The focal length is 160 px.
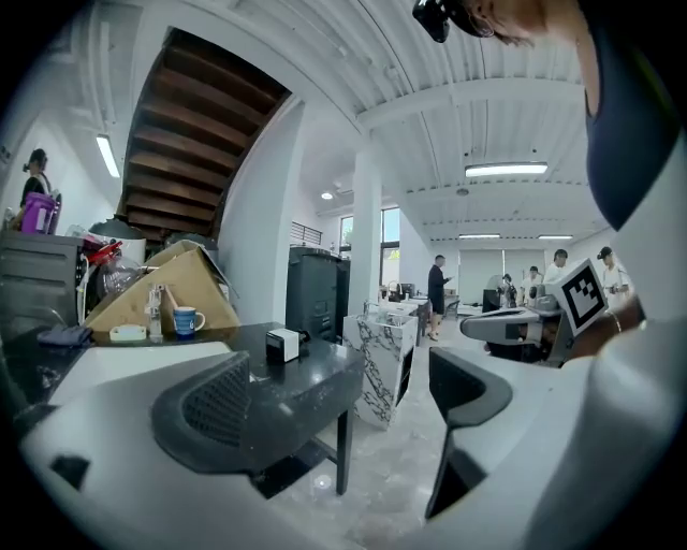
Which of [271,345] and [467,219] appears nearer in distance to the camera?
[271,345]

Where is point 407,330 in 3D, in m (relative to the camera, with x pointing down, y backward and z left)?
(0.368, -1.012, -0.422)

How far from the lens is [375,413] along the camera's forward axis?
0.954m

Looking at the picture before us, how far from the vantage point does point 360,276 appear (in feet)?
5.199

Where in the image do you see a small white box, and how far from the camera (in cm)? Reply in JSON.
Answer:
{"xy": [283, 345], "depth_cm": 36.6}

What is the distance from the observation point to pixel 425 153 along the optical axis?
1.789 metres

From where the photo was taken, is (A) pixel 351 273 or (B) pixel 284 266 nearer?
(B) pixel 284 266

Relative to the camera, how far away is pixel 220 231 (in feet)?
6.354

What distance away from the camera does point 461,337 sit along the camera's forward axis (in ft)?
9.505

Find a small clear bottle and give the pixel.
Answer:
(157, 310)

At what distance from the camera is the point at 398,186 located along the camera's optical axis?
2.547 metres

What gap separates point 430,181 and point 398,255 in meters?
3.586

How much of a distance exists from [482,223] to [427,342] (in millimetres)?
3601

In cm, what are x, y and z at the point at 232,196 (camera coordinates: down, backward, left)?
(-105.9, -178.4, 148.8)

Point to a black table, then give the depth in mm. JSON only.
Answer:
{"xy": [310, 370], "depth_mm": 344}

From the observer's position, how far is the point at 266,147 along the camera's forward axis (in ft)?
4.322

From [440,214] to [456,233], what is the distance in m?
0.957

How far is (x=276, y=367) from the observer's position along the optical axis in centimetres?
33.3

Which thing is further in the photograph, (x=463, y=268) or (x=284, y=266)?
(x=463, y=268)

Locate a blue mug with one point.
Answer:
(188, 320)

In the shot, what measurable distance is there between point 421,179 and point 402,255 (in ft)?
11.830
